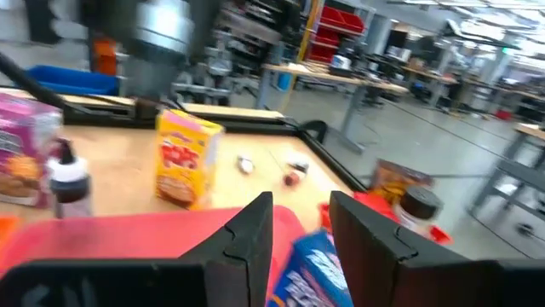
Thinking about the yellow carton at column 186, row 162, would the blue carton at column 312, row 263 need to go farther away from the camera or closer to the camera to end up in the same spot?
farther
From the camera's perspective, does the blue carton at column 312, row 263 sit right or left of the hand?
right
Which way should the gripper move sideways to get away from the yellow carton at column 186, row 162, left or right?
right
If the robot picked up the yellow carton at column 186, row 162, which way would it have to carry it in the image to reach the blue carton at column 312, row 263, down or up?
down
